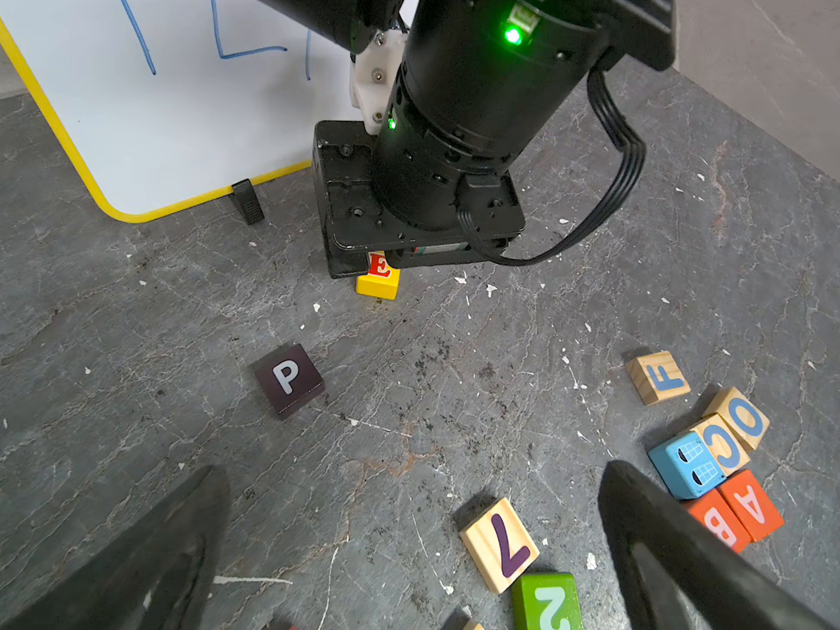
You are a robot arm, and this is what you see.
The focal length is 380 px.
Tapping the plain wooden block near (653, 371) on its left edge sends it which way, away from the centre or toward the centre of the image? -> away from the centre
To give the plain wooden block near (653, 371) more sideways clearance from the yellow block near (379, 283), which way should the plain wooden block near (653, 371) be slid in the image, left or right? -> right
